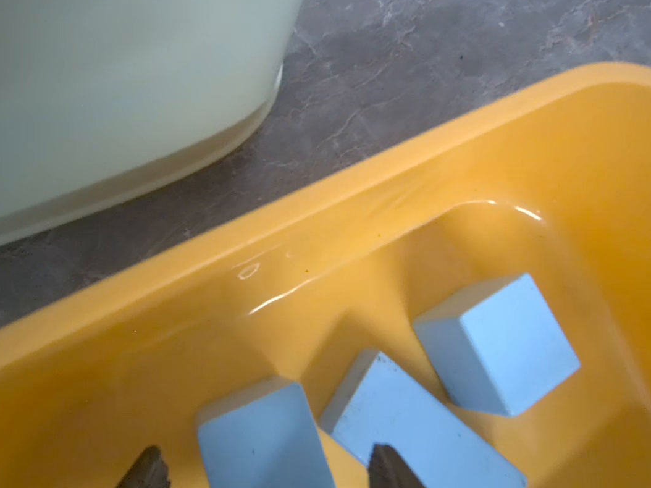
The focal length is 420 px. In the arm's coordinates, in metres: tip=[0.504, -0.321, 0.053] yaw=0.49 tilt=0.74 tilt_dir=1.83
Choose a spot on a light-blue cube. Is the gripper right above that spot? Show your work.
Light-blue cube: at (264, 477)
Where the gripper would land: (260, 443)
Offset right in the picture ≈ 0.000 m
Offset up in the picture ≈ -0.008 m
Picture right, in the arm's axes = (cos(yaw), sin(yaw)) = (cos(0.49), sin(0.49)) = (0.882, 0.471)
Picture up, in the arm's axes = (-sin(yaw), cos(yaw)) = (-0.471, 0.882)
Move = offset right · picture right + offset up · picture up = 0.000 · (0.882, 0.471) + (-0.008) · (-0.471, 0.882) = (0.004, -0.007) m
New position = tip + move = (0.504, -0.321) + (0.004, -0.007) = (0.508, -0.328) m
Distance to move = √(0.004² + (-0.007)²) = 0.008 m
Lined up (within 0.02 m)? 0.008 < 0.02, so yes
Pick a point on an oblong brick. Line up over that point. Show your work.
Oblong brick: at (422, 448)
Where the gripper would land: (260, 443)
Offset right in the picture ≈ 0.052 m
Offset up in the picture ≈ -0.007 m
Picture right, in the arm's axes = (cos(yaw), sin(yaw)) = (cos(0.49), sin(0.49)) = (0.882, 0.471)
Picture up, in the arm's axes = (-sin(yaw), cos(yaw)) = (-0.471, 0.882)
Move = offset right · picture right + offset up · picture up = 0.052 · (0.882, 0.471) + (-0.007) · (-0.471, 0.882) = (0.049, 0.018) m
New position = tip + move = (0.504, -0.321) + (0.049, 0.018) = (0.553, -0.303) m
Distance to move = √(0.049² + 0.018²) = 0.052 m
Lined up to begin with (within 0.02 m)? 0.052 ≥ 0.02, so no
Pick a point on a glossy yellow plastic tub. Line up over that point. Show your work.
Glossy yellow plastic tub: at (384, 167)
Where the gripper would land: (260, 443)
Offset right in the picture ≈ 0.020 m
Offset up in the picture ≈ 0.057 m
Picture right, in the arm's axes = (cos(yaw), sin(yaw)) = (cos(0.49), sin(0.49)) = (0.882, 0.471)
Picture up, in the arm's axes = (-sin(yaw), cos(yaw)) = (-0.471, 0.882)
Move = offset right · picture right + offset up · picture up = 0.020 · (0.882, 0.471) + 0.057 · (-0.471, 0.882) = (-0.009, 0.060) m
New position = tip + move = (0.504, -0.321) + (-0.009, 0.060) = (0.495, -0.261) m
Distance to move = √((-0.009)² + 0.060²) = 0.061 m
Lined up to begin with (within 0.02 m)? 0.061 ≥ 0.02, so no
